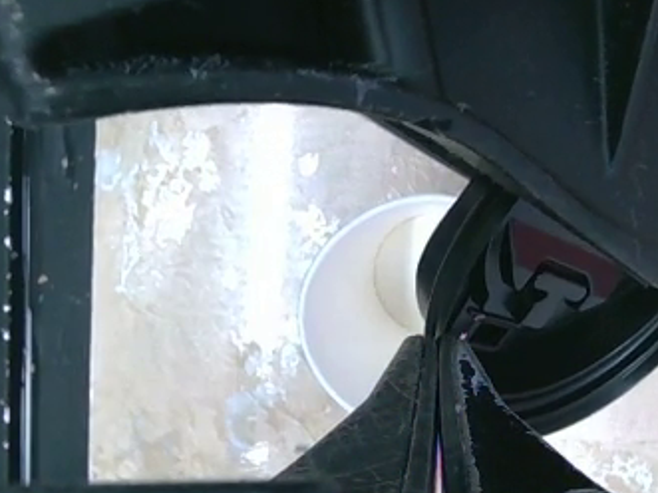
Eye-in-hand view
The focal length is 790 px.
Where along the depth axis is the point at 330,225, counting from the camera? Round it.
39cm.

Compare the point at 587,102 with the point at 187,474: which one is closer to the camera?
The point at 587,102.

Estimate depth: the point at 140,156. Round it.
41cm.

